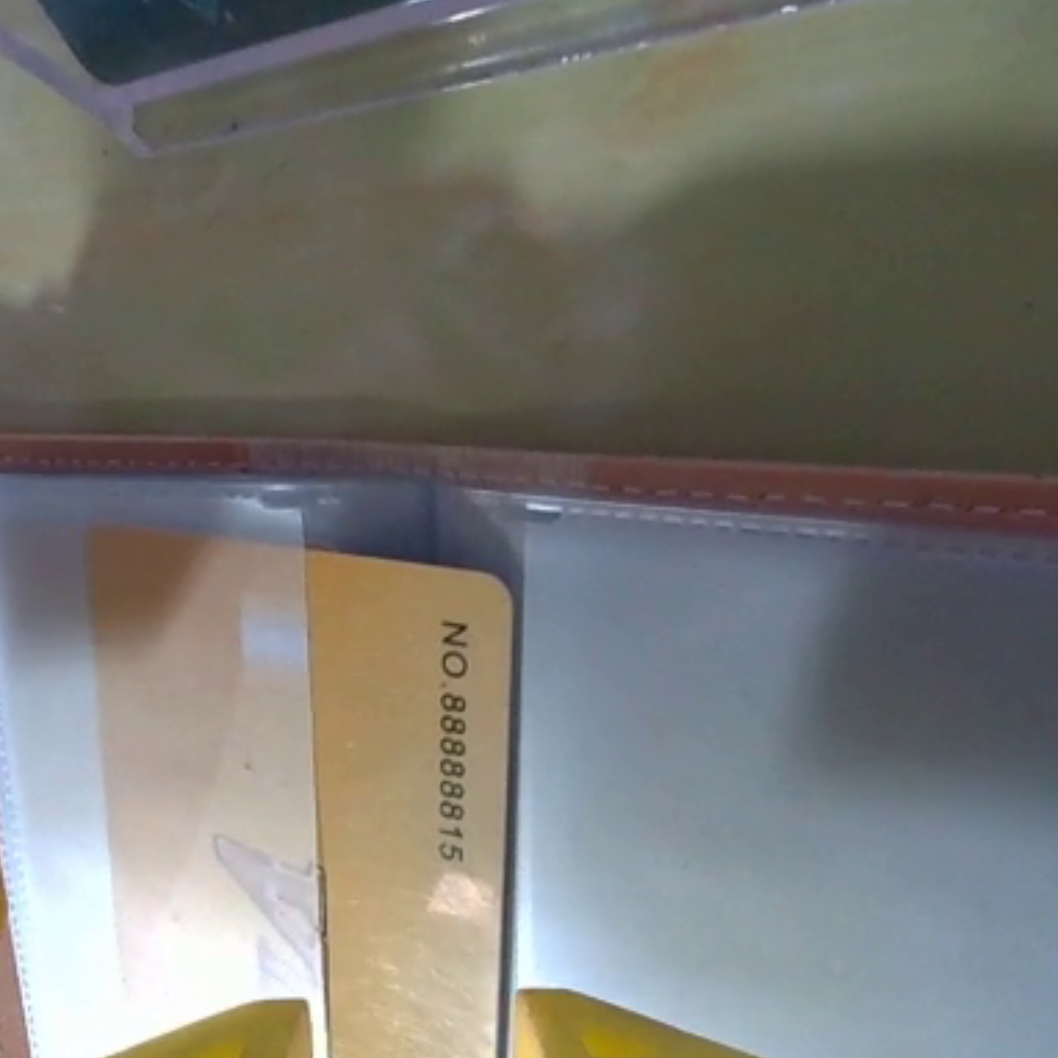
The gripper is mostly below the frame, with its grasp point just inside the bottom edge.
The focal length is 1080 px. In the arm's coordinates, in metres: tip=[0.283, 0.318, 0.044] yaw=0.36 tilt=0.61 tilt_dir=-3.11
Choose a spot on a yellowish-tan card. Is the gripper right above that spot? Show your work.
Yellowish-tan card: at (414, 929)
Spot straight below the gripper: (505, 956)
Offset right in the picture: about -0.010 m
Offset up in the picture: about -0.001 m
Picture right, in the arm's axes = (cos(yaw), sin(yaw)) = (cos(0.36), sin(0.36)) = (0.936, 0.352)
Picture up, in the arm's axes = (-sin(yaw), cos(yaw)) = (-0.352, 0.936)
Move = offset right * picture right + offset up * picture up = -0.010 * (0.936, 0.352) + (-0.001) * (-0.352, 0.936) = (-0.009, -0.004) m
Goal = tip + move = (0.283, 0.318) + (-0.009, -0.004) = (0.274, 0.314) m
Length of the move = sqrt((-0.009)^2 + (-0.004)^2) = 0.010 m
Lined up (within 0.02 m)? 0.010 < 0.02, so yes
